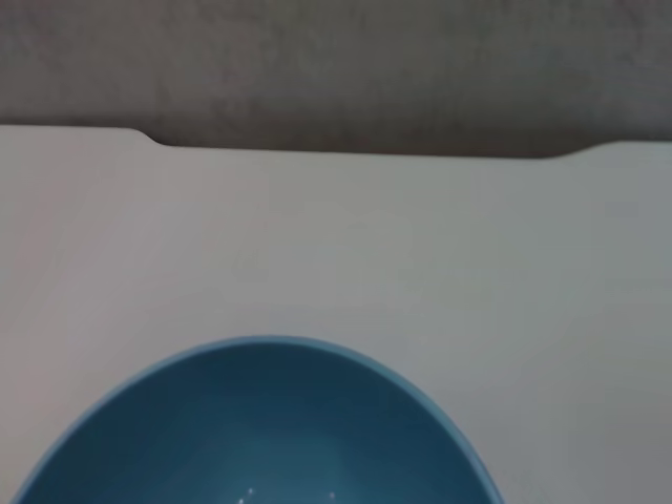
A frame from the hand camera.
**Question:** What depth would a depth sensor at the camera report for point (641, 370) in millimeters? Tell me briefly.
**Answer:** Depth: 321mm.

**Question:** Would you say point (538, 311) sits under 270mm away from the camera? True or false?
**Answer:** False

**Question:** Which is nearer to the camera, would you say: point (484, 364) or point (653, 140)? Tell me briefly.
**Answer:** That would be point (484, 364).

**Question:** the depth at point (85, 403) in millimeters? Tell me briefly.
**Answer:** Close to 363mm.

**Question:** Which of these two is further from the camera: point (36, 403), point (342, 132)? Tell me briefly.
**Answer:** I think point (342, 132).

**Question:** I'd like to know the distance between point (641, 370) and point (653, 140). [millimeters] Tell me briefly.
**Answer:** It's about 219mm.

